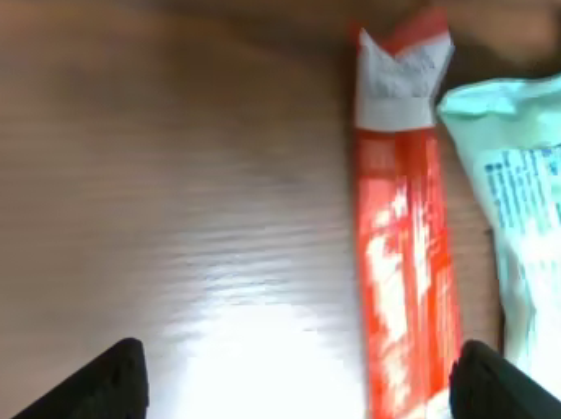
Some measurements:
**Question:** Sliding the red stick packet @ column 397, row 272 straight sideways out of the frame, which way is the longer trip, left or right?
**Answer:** left

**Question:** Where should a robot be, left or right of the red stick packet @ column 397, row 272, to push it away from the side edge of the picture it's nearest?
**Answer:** right

